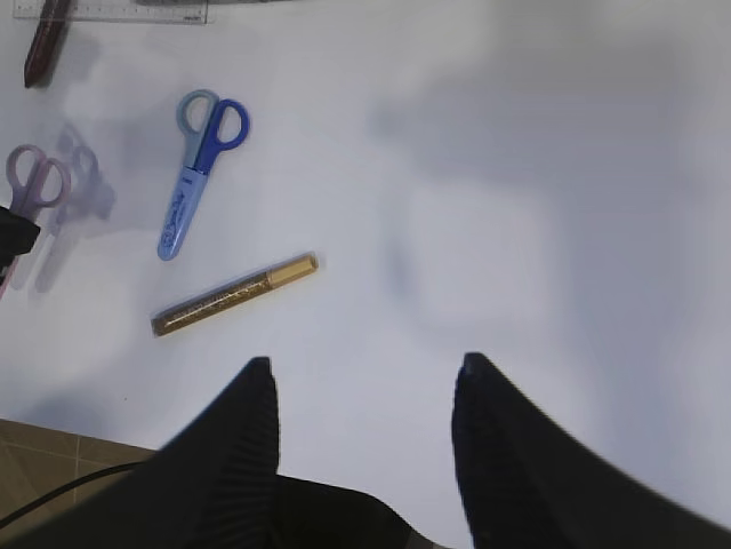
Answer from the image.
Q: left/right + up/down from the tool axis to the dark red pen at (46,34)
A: left 0.23 m, up 0.05 m
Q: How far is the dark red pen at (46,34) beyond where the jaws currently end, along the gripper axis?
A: 0.35 m
